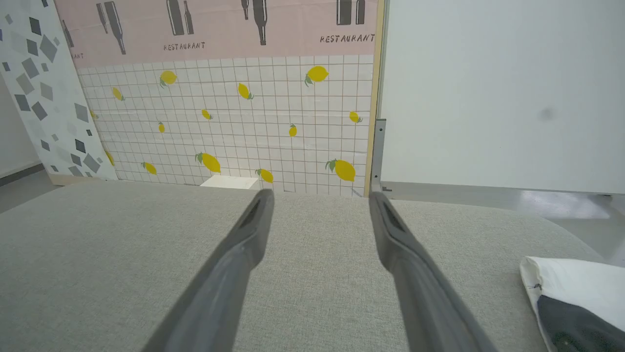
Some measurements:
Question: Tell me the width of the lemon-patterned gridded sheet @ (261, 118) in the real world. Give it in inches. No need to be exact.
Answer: 19

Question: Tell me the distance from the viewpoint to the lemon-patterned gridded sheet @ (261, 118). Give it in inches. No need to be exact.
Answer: 37

